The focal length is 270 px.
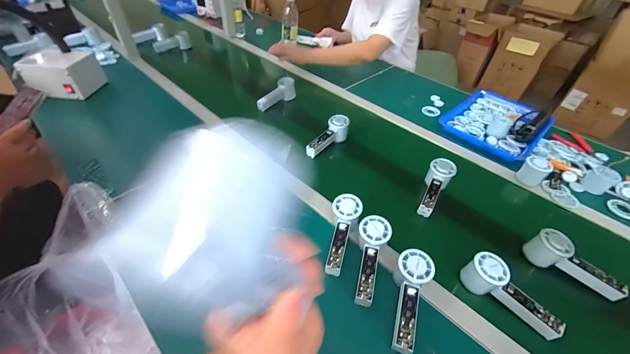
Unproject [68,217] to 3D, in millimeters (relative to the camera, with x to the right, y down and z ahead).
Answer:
(-545, 89, 604)

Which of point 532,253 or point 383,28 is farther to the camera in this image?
point 383,28

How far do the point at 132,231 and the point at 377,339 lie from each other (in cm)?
65.3

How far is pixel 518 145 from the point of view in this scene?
31.39 inches

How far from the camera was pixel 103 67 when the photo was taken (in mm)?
939

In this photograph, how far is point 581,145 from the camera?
801 mm

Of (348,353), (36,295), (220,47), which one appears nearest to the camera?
(348,353)

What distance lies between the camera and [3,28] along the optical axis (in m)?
1.158

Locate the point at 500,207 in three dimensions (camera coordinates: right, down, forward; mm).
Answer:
(519, 86, 764)

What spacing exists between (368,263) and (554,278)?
377 millimetres

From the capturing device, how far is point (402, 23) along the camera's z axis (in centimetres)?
104.0

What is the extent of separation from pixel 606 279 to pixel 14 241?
1.090 meters

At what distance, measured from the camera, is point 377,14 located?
1.160m

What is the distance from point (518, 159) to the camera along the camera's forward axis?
2.453 ft

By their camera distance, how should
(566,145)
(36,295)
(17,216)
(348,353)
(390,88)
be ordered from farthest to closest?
(390,88)
(566,145)
(36,295)
(17,216)
(348,353)

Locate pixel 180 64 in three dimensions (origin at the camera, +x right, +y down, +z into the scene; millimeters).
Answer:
(-624, -522, 1268)

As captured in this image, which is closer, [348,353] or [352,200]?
[348,353]

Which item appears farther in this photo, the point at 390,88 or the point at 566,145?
the point at 390,88

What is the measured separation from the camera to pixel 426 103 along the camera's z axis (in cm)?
96.6

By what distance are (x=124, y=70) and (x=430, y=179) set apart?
3.888 ft

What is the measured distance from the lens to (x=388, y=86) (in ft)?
3.446

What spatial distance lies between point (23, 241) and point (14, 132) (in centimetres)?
22.2

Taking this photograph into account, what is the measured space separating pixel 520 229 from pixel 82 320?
46.02 inches
